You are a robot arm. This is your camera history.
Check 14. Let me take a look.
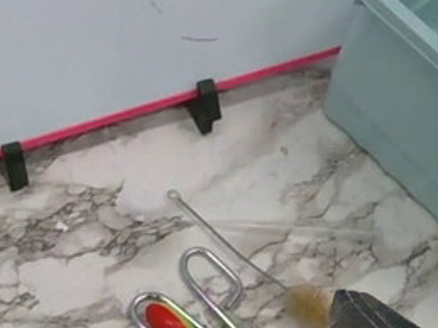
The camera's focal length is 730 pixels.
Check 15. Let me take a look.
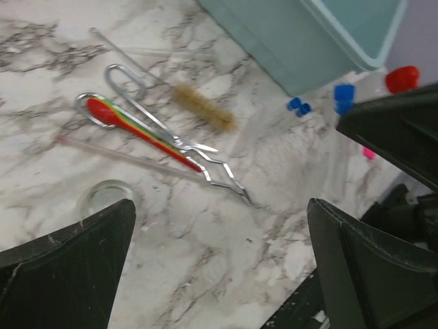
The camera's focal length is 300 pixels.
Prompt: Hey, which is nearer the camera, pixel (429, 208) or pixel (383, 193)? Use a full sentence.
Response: Comparing pixel (429, 208) and pixel (383, 193), the smaller distance from the camera belongs to pixel (429, 208).

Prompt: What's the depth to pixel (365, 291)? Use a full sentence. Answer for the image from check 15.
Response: The z-distance from the camera to pixel (365, 291) is 8.4 cm.

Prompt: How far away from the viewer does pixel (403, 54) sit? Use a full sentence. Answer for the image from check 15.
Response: The depth at pixel (403, 54) is 63.3 cm.

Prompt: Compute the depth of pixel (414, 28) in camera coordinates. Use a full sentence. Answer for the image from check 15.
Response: The distance between the lens and pixel (414, 28) is 59.6 cm.

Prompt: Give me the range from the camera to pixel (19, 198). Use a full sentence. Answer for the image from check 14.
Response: The distance between the camera and pixel (19, 198) comes out to 50.0 cm.

